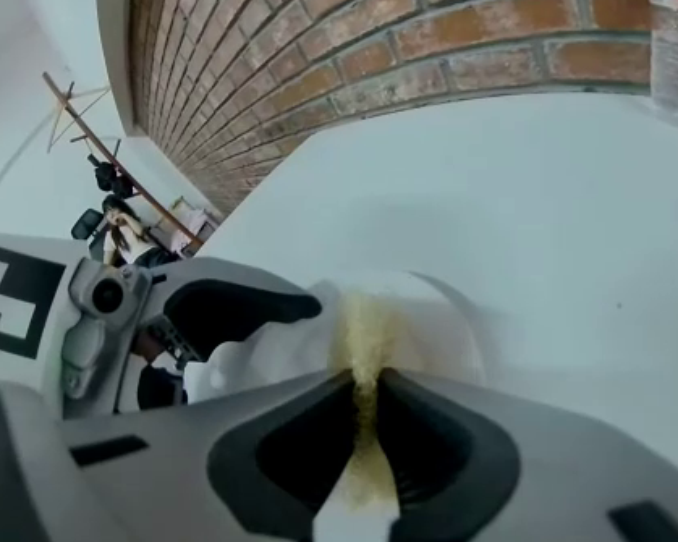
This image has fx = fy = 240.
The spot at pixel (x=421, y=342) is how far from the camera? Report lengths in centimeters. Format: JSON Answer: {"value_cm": 12.8}
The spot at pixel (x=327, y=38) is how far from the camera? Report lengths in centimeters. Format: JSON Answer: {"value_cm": 29.3}
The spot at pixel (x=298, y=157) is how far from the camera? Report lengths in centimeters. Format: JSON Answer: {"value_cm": 45.4}
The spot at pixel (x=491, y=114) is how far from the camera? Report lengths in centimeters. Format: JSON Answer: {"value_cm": 21.4}
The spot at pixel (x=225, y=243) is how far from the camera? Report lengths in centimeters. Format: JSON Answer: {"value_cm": 37.5}
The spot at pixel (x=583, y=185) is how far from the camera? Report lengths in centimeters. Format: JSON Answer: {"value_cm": 11.5}
